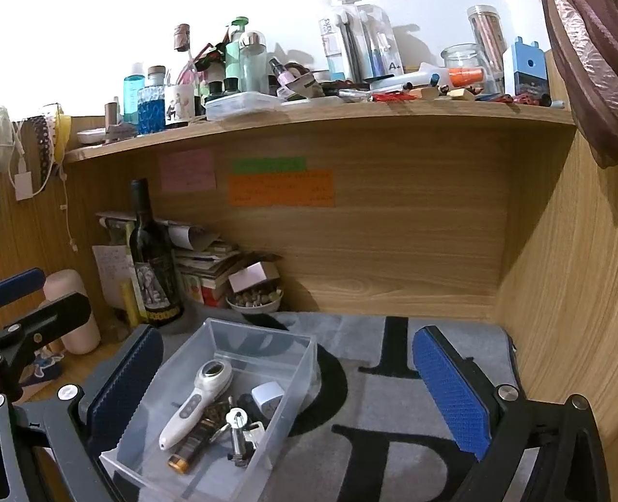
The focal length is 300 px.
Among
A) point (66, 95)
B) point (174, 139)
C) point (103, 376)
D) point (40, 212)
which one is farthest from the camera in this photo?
point (66, 95)

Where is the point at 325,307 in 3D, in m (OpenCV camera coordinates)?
(0.034, 0.115, 0.598)

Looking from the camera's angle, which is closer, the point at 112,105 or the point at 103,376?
the point at 103,376

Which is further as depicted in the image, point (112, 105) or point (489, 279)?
point (489, 279)

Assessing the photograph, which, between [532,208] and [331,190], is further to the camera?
[331,190]

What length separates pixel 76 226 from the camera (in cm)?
45.9

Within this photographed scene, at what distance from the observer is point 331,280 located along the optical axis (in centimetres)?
57.8

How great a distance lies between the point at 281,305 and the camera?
0.615 m

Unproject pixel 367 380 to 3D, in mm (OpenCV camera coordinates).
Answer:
(84, 182, 389)

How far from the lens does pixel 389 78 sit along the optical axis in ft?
0.982

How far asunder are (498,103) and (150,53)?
725 mm

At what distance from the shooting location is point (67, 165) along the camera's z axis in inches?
16.43

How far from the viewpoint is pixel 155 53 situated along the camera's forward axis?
0.527 meters

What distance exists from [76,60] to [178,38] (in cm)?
67.4

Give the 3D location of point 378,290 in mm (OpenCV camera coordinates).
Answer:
(133, 74, 559)

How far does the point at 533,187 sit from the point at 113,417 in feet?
1.600

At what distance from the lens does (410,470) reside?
24.1 centimetres

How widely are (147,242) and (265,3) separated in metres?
0.513

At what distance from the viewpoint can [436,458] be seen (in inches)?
9.79

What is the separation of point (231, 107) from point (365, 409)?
0.386 metres

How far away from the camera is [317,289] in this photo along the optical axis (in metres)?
0.591

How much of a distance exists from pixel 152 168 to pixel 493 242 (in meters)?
0.725

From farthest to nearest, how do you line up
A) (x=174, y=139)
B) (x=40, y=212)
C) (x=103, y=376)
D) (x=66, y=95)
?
(x=66, y=95)
(x=40, y=212)
(x=174, y=139)
(x=103, y=376)
